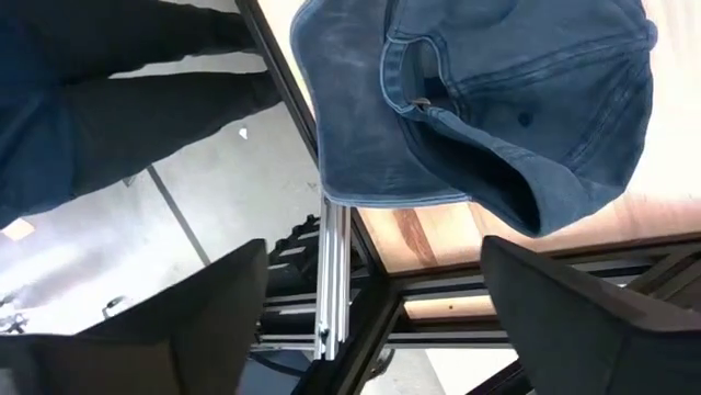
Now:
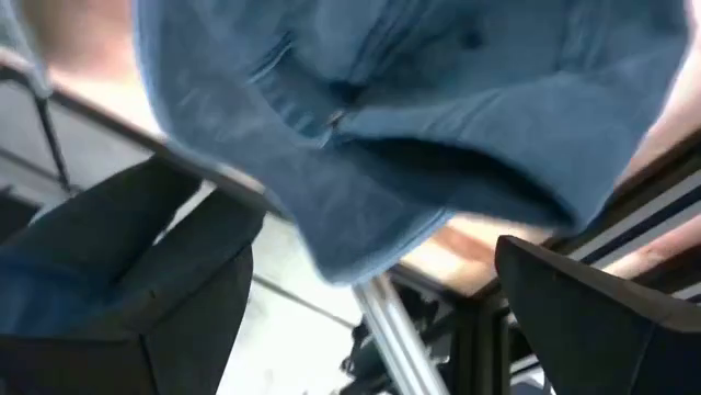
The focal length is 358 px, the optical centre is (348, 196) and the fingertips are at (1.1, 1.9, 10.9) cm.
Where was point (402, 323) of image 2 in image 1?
[344, 258]
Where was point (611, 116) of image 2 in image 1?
[578, 200]
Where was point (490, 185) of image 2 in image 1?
[501, 196]
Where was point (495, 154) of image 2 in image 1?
[528, 181]
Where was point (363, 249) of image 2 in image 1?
[382, 190]
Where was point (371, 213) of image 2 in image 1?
[402, 172]
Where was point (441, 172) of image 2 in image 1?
[473, 175]
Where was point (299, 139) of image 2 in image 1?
[386, 97]
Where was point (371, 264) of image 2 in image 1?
[387, 200]
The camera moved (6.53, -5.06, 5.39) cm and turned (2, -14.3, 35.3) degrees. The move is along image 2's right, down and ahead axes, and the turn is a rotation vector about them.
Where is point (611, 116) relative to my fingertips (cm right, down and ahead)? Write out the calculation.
In image 1: (578, 200)
Lens distortion: small
Corrected for the turn = (578, 200) rotated by (-2, 14.3, -35.3) degrees = (675, 22)
Shift in y = 22 − 116 = -94 px
Pixels from centre = 22 − 196 = -174 px
Depth = (focal length × move down − pixels from centre × move ahead) ÷ shift = (358 × (-5.06) − (-174) × 5.39) ÷ (-94) = (-1811.48 − (-937.86)) ÷ (-94) = -873.62 ÷ (-94) = 9.3 cm
Right of the camera = (x − centre x) × depth ÷ focal length = (611 − 348) × 9.3 ÷ 358 = 6.8 cm
Down from the camera = (y − centre y) × depth ÷ focal length = (116 − 196) × 9.3 ÷ 358 = -2.1 cm
From the fingertips = (right, down, depth) − fingertips = (6.8, -2.1, 9.3) − (1.1, 1.9, 10.9) = (5.7, -4.0, -1.6) cm
Between the fingers? no
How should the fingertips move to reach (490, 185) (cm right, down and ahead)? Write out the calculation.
In image 1: (501, 196)
Lens distortion: small
Corrected for the turn = (501, 196) rotated by (-2, 14.3, -35.3) degrees = (585, 78)
Shift in y = 78 − 185 = -107 px
Pixels from centre = 78 − 196 = -118 px
Depth = (focal length × move down − pixels from centre × move ahead) ÷ shift = (358 × (-5.06) − (-118) × 5.39) ÷ (-107) = (-1811.48 − (-636.02)) ÷ (-107) = -1175.46 ÷ (-107) = 11.0 cm
Right of the camera = (x − centre x) × depth ÷ focal length = (490 − 348) × 11.0 ÷ 358 = 4.4 cm
Down from the camera = (y − centre y) × depth ÷ focal length = (185 − 196) × 11.0 ÷ 358 = -0.3 cm
From the fingertips = (right, down, depth) − fingertips = (4.4, -0.3, 11.0) − (1.1, 1.9, 10.9) = (3.3, -2.2, 0.1) cm
Between the fingers? no
